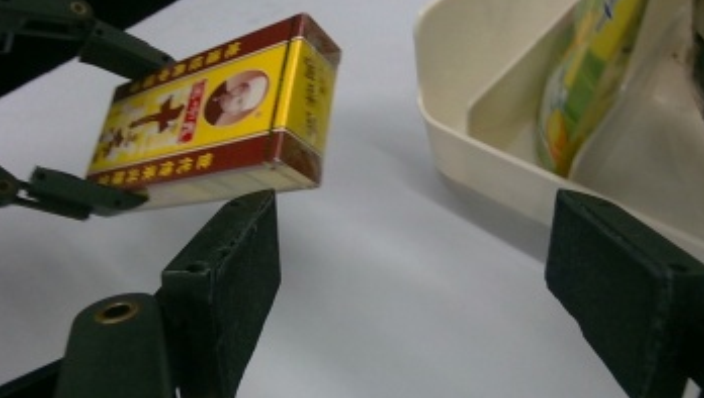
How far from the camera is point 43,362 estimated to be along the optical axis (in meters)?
0.23

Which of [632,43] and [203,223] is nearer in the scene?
[632,43]

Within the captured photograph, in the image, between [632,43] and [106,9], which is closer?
[632,43]

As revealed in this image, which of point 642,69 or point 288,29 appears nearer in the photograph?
point 288,29

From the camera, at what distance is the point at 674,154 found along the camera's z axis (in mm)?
232

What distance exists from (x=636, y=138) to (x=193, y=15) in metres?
0.41

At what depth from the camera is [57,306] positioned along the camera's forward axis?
254 millimetres

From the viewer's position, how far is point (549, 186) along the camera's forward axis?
0.19 metres

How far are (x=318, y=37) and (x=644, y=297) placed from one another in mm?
134

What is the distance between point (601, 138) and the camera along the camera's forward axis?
0.717 ft

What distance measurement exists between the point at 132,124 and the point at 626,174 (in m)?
0.25

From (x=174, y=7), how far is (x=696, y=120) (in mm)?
477

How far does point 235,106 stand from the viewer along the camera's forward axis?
0.16 metres

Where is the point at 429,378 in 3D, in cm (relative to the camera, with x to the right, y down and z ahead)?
(3.4, 7.8, 19.1)

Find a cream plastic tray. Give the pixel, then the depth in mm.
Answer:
(476, 140), 201 mm

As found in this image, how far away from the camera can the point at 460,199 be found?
245mm

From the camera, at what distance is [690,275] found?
0.06 meters

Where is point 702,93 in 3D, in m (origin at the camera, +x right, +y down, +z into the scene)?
(0.165, -0.049, 0.195)
